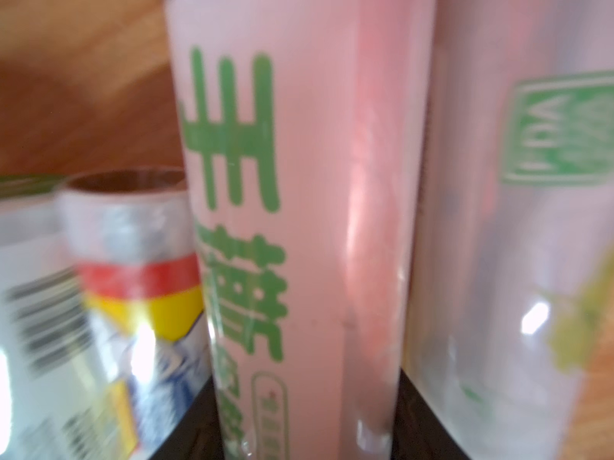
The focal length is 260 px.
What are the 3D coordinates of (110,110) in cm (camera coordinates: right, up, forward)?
(-6.7, 3.8, 9.1)

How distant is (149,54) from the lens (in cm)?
8.4

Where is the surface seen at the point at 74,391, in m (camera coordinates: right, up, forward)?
(-0.064, -0.041, 0.074)

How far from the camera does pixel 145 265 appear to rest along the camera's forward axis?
64 mm

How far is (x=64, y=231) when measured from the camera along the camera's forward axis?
0.068m

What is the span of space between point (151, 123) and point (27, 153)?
0.048 metres

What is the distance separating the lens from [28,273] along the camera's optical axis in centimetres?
6.6

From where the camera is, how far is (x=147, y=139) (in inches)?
3.69

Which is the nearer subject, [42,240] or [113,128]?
[42,240]

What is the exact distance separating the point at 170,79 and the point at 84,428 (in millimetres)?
102

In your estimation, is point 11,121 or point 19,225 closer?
point 19,225

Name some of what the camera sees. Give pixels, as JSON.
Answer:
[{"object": "white roll", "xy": [297, 198]}]

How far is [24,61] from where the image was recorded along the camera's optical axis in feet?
0.283

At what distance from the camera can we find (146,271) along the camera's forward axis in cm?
6.4

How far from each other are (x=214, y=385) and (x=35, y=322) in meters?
0.047

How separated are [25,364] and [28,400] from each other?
0.033 feet

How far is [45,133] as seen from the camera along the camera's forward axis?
0.094 meters

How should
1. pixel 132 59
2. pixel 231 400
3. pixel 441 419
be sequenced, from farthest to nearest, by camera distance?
pixel 441 419 → pixel 132 59 → pixel 231 400
